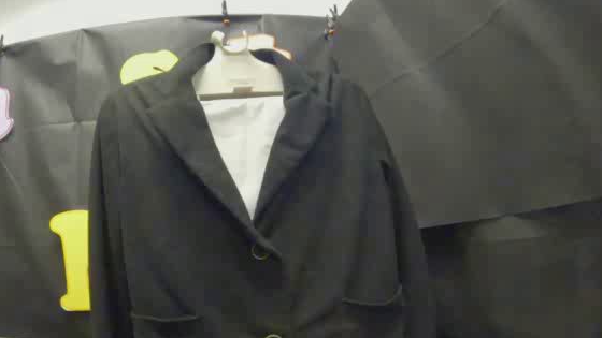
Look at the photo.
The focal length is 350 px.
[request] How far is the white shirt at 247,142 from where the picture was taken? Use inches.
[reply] 18.3 in
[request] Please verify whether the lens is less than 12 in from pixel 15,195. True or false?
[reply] false
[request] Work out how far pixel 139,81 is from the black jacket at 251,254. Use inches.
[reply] 13.8 in
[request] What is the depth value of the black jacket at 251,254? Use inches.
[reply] 15.3 in
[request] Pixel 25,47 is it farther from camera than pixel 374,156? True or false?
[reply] true
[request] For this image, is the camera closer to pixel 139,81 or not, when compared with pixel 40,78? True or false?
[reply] true
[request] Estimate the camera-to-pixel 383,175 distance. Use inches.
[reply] 19.1 in
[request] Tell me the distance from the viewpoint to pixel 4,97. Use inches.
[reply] 29.4 in
